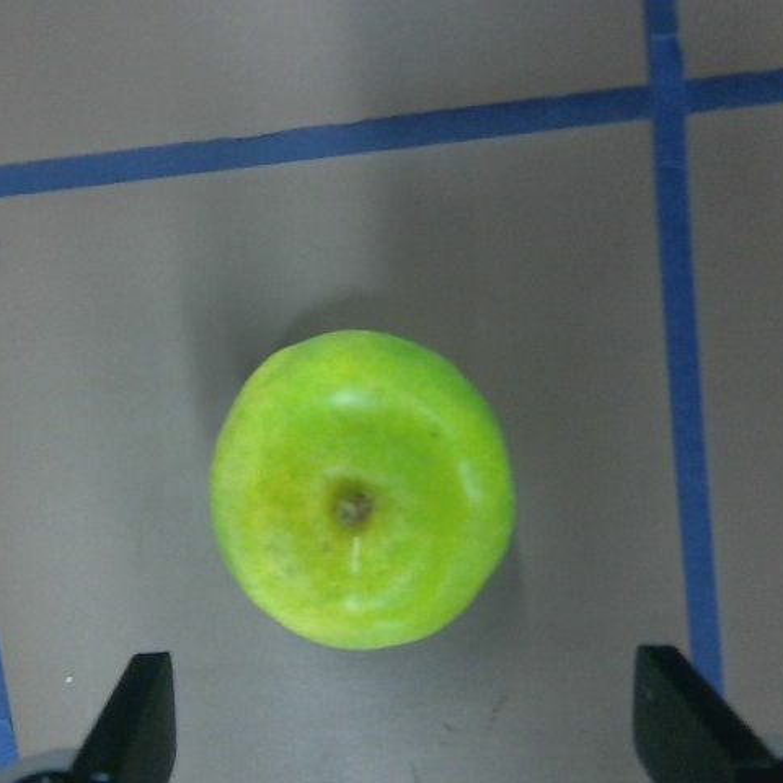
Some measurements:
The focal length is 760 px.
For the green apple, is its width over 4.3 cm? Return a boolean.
True
